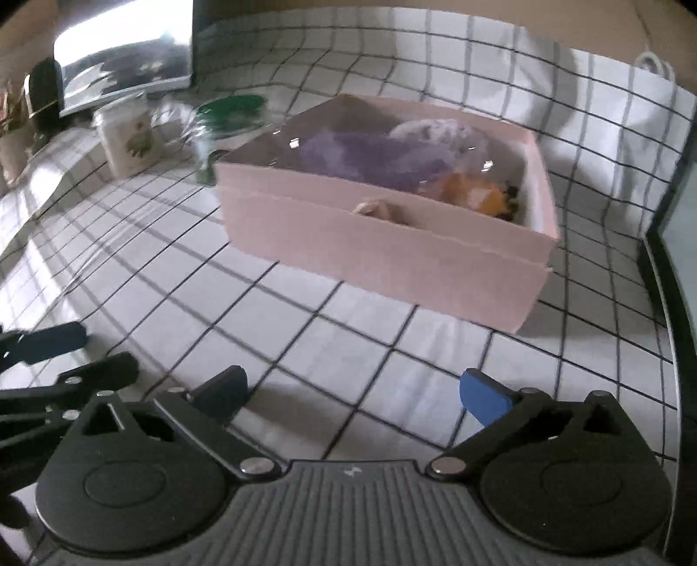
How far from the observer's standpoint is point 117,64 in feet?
1.160

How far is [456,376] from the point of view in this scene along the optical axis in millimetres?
162

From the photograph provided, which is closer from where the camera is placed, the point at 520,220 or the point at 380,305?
the point at 380,305

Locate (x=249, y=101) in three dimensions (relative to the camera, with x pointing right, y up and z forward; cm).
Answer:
(-8.8, 17.0, 23.7)

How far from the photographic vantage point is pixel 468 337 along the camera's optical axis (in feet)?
0.585

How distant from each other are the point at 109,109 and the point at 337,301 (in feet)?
1.237

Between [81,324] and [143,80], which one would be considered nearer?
[81,324]

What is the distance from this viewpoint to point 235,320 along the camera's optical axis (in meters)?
0.186

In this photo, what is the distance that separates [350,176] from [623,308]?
0.227 m

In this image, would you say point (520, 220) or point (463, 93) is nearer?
point (520, 220)

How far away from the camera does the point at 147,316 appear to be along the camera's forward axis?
18.7cm

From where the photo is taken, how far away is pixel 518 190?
0.279 meters

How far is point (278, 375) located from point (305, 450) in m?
0.043

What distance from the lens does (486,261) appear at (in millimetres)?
152

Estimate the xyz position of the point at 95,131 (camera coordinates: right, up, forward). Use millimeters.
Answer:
(-444, 290, 380)

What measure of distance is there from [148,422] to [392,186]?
172 millimetres

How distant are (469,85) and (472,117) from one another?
0.177ft

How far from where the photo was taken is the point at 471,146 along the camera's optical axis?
235 millimetres

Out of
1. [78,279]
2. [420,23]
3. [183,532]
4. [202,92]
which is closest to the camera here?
[183,532]

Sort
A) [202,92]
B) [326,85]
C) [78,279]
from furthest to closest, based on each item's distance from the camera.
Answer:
1. [202,92]
2. [326,85]
3. [78,279]

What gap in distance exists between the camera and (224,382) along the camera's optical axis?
11.4cm

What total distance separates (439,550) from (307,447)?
111mm

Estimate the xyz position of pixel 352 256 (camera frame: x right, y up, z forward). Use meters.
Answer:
(0.000, 0.024, 0.187)
